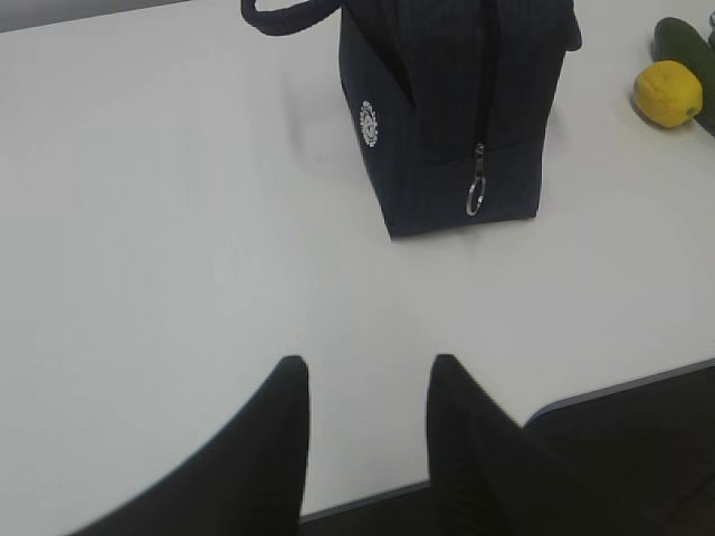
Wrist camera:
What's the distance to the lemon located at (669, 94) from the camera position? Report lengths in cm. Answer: 45.7
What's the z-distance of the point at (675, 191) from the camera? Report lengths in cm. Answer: 44.3
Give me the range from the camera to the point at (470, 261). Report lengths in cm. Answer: 40.5
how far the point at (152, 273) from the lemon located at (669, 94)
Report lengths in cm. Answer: 43.6
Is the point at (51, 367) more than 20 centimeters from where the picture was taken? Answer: yes
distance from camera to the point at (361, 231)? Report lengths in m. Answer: 0.424
